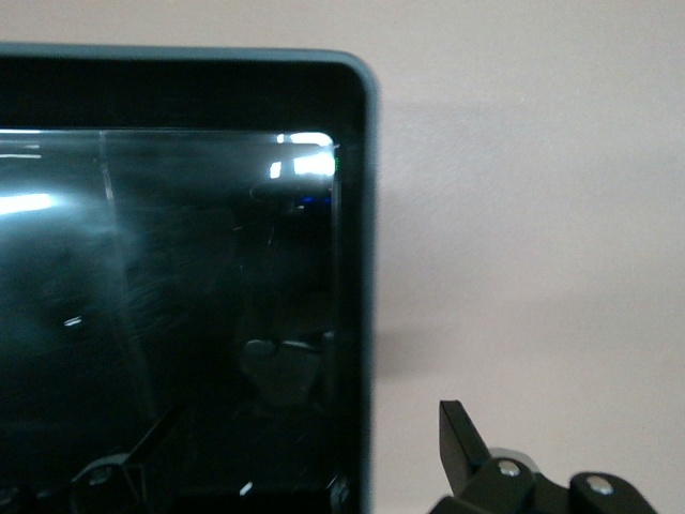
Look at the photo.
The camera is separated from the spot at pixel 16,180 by 21.5 centimetres.
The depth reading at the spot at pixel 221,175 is 22.1 centimetres.
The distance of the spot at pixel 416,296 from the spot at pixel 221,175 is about 12.7 centimetres.
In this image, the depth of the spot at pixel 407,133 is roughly 22.2 centimetres.
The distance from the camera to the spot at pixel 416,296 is 23.7 centimetres.
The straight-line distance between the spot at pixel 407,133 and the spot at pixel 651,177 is 14.3 centimetres.
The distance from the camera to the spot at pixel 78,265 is 22.5 centimetres.
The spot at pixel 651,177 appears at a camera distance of 23.4 centimetres.
